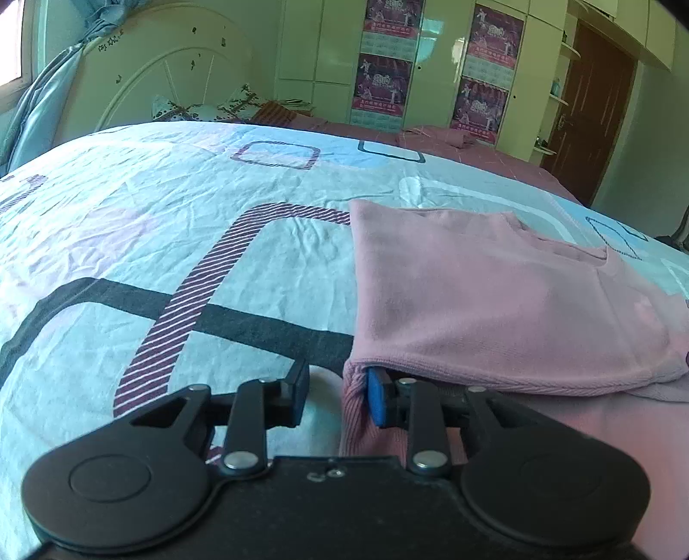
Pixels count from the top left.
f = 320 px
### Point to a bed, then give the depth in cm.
<129, 224>, 23.4cm

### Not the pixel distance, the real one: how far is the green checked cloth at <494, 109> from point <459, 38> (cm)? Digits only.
can't see any green checked cloth

